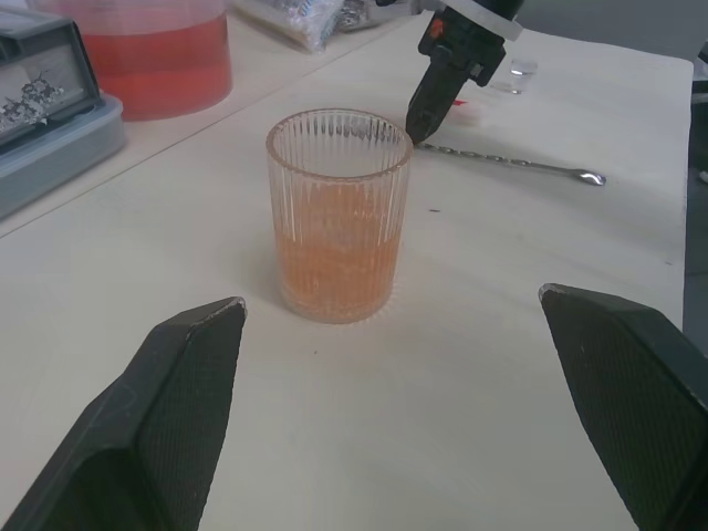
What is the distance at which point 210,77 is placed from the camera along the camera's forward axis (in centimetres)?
41.0

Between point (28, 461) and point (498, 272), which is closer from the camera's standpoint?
point (28, 461)

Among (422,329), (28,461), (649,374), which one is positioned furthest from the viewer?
(422,329)

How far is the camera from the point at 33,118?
0.985 ft

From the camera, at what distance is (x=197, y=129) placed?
400 millimetres

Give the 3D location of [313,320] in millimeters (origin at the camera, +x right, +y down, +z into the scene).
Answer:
(-25, 34, 243)

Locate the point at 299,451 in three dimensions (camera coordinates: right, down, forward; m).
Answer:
(-0.026, 0.084, 0.187)

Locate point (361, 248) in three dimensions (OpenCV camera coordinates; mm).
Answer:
(1, -5, 211)

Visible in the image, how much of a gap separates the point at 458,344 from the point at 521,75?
0.37 meters

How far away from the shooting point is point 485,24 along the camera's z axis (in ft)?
1.01

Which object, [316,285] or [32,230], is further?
[32,230]

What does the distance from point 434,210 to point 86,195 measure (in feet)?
0.85

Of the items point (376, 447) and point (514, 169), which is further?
point (514, 169)

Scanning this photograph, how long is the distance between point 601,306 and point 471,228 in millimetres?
233

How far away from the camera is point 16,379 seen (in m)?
0.21

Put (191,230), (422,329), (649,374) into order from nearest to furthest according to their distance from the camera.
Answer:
(649,374) < (422,329) < (191,230)

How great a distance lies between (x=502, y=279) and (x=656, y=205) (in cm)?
16.4

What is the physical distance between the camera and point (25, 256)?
273 mm

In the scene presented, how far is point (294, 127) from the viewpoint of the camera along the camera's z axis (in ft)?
0.73

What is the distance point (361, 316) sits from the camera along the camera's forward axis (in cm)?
24.3

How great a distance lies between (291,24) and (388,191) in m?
0.44

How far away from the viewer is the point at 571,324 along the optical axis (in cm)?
8.7

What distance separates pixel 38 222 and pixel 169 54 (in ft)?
0.58
